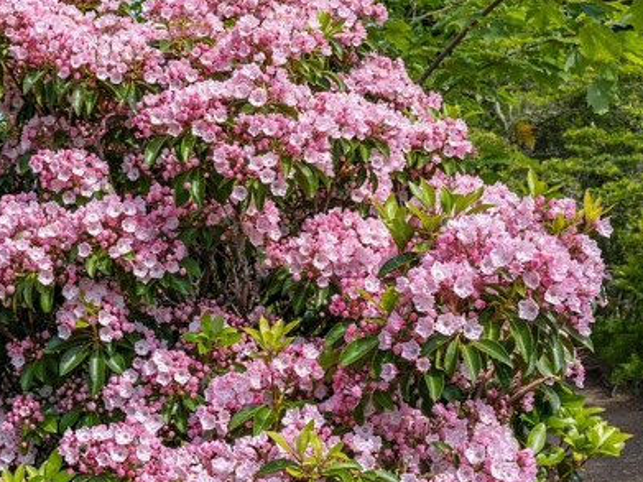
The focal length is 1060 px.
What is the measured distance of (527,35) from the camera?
16.1ft

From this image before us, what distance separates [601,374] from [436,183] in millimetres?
7423

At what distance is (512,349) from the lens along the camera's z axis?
230cm

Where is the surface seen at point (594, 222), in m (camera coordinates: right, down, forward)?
(0.63, -0.04, 2.43)

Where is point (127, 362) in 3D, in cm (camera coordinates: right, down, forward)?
(-48, 30, 266)

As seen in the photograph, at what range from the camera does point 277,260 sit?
2742mm

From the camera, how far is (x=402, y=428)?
2.31m

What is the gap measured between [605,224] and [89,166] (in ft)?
4.31

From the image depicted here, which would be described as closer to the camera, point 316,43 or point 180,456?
point 180,456

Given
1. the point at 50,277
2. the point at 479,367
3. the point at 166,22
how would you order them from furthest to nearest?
1. the point at 166,22
2. the point at 50,277
3. the point at 479,367

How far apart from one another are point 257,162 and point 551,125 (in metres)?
9.80

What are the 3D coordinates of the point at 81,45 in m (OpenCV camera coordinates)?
(-0.63, -0.51, 2.85)

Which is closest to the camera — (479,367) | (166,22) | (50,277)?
(479,367)

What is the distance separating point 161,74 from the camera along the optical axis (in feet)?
9.45

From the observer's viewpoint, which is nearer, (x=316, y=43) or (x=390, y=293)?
(x=390, y=293)

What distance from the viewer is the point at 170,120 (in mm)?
2619

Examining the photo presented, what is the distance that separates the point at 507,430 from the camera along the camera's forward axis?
2372 mm

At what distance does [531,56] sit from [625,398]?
578cm

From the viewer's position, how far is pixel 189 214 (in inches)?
107

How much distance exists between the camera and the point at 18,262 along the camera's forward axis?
2.61 meters

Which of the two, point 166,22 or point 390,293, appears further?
point 166,22

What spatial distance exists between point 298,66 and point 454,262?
0.97 m

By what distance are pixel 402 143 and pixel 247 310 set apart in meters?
0.62
